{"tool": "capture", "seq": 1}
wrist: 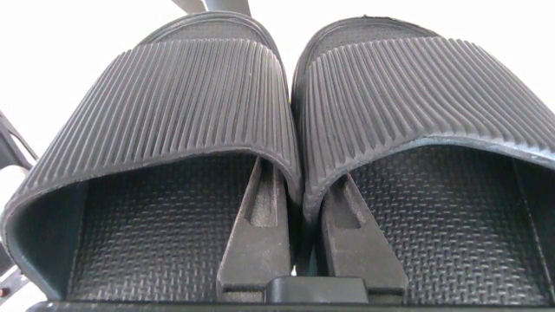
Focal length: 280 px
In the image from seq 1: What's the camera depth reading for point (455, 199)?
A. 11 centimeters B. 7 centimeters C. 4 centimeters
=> A. 11 centimeters
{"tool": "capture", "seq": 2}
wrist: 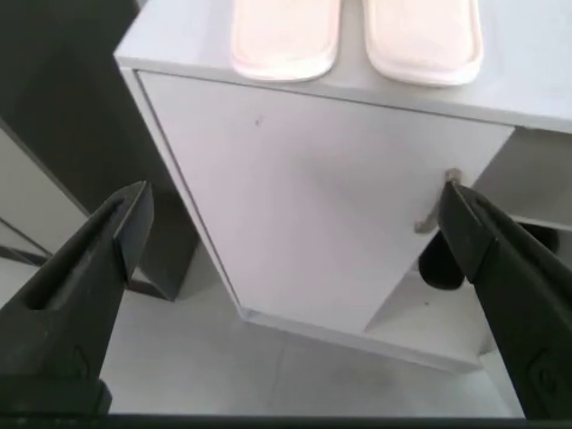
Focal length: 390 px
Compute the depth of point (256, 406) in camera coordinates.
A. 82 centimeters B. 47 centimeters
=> A. 82 centimeters
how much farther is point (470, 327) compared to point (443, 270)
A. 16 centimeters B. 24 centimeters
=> A. 16 centimeters
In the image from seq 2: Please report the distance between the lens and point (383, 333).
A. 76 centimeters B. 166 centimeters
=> A. 76 centimeters
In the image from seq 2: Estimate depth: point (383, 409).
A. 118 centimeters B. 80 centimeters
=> B. 80 centimeters
